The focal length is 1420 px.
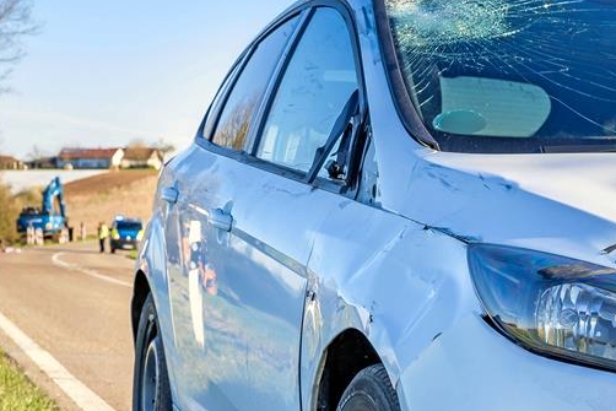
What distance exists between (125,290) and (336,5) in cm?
1329

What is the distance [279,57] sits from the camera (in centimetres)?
464

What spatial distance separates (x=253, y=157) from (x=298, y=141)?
1.52ft

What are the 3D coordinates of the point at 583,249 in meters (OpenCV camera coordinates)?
(0.48, 0.08, 2.49)

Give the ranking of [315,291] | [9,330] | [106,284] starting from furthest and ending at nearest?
[106,284] > [9,330] > [315,291]

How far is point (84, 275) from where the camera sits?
835 inches

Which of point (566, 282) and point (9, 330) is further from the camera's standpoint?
point (9, 330)

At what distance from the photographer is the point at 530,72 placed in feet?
11.5

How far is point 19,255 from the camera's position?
33565 millimetres

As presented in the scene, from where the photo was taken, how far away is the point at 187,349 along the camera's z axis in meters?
4.64

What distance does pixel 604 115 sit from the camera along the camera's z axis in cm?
332

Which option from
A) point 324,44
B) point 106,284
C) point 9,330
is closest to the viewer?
point 324,44

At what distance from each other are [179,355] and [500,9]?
168cm

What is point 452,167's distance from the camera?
296 cm

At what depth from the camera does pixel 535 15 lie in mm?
3813

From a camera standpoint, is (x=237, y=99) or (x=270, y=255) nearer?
(x=270, y=255)

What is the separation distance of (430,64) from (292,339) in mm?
772

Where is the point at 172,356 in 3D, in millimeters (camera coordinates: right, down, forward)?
(-472, 525, 4919)

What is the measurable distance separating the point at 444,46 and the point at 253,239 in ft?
2.43

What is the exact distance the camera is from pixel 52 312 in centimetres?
1341

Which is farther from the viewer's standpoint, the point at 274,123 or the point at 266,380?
the point at 274,123

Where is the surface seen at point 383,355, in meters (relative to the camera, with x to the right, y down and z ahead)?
(0.15, 0.29, 2.73)

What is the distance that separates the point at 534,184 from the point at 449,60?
840 mm
